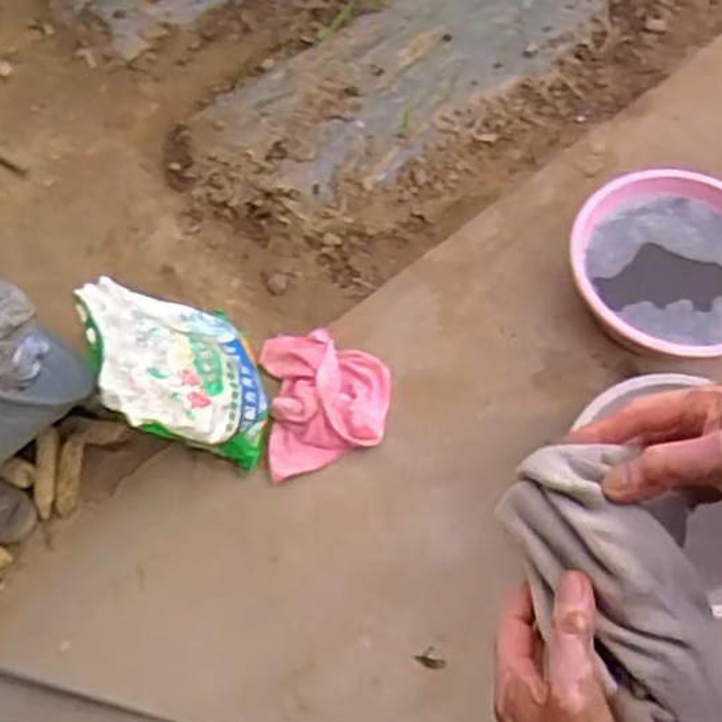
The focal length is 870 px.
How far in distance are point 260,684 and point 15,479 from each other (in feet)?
1.72

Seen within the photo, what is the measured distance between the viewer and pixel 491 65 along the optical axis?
185.8 cm

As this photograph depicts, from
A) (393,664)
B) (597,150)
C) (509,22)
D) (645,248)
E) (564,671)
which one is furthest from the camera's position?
(509,22)

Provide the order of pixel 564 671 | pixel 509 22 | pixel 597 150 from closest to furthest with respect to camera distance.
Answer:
pixel 564 671, pixel 597 150, pixel 509 22

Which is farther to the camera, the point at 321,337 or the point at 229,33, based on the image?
the point at 229,33

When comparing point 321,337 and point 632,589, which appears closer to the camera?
point 632,589

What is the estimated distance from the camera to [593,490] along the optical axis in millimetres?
497

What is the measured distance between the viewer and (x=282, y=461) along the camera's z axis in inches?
58.91

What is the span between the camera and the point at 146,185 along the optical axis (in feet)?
5.88

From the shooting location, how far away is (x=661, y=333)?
1.46 metres

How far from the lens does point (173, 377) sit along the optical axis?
1368 millimetres

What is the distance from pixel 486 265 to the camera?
1656mm

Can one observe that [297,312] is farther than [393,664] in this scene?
Yes

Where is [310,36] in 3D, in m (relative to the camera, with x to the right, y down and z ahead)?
(-0.115, -0.743, 1.964)

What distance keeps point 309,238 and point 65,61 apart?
0.78 m

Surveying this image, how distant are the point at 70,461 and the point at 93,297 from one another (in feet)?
1.09

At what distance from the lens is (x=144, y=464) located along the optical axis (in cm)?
153.1

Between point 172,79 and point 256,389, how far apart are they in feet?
2.84

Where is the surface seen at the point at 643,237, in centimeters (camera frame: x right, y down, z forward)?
(50.8, -22.3, 155.3)

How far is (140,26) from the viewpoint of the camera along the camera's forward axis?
6.524 ft

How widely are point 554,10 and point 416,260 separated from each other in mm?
729

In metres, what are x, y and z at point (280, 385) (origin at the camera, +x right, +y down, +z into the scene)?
(-0.143, 0.042, 1.559)

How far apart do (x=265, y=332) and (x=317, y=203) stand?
299 millimetres
